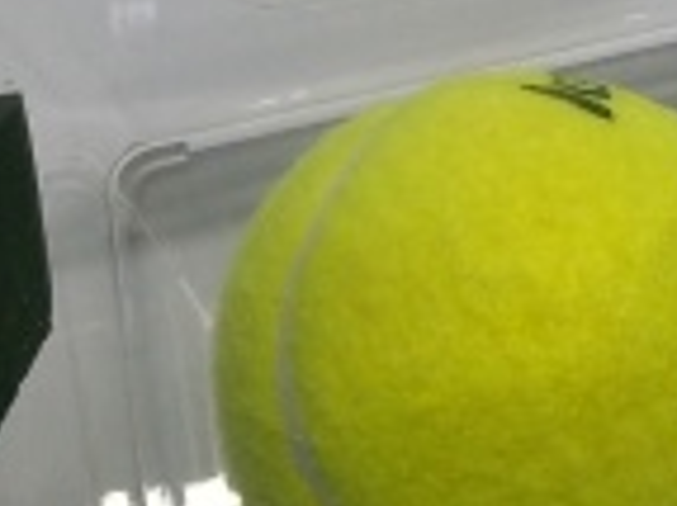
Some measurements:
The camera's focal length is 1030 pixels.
The distance between the lens and pixel (120, 215) is 0.172 m.
The picture puts pixel (508, 186) at a depth of 0.089 m.
Pixel (59, 361) and pixel (646, 423) differ in depth, and the closer of them is pixel (646, 423).
For pixel (63, 210) versus pixel (286, 224), the deeper object is pixel (63, 210).
A string stretched from pixel (508, 186) to pixel (120, 215) would measure 0.097 m.
The z-distance from the camera to pixel (471, 432) is 0.086 m.
